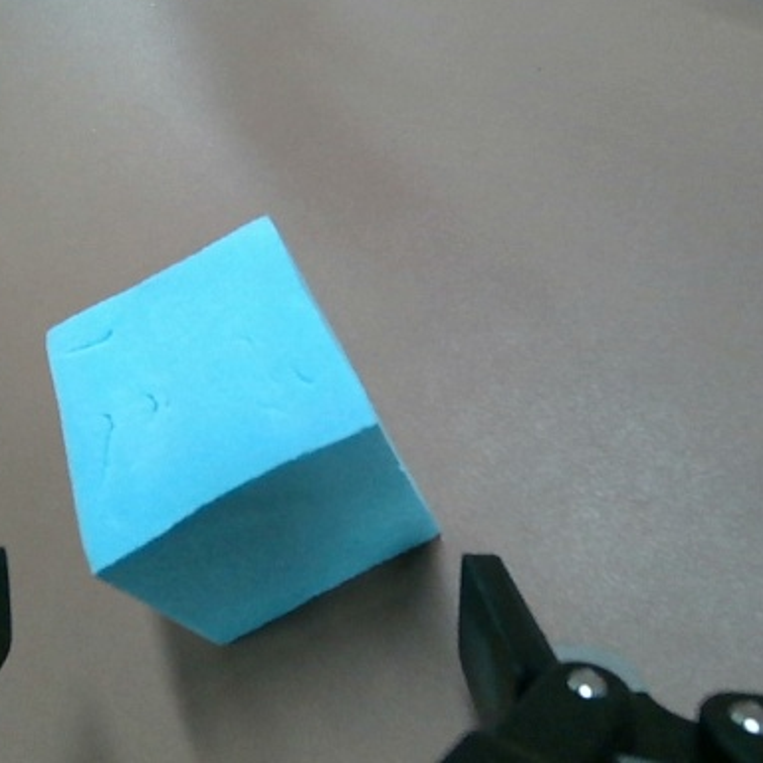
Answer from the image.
Query: Please report the up or down distance, in the wrist camera image, between the gripper's pointing line and the block at x=240, y=484.
Result: Approximately 30 mm up.
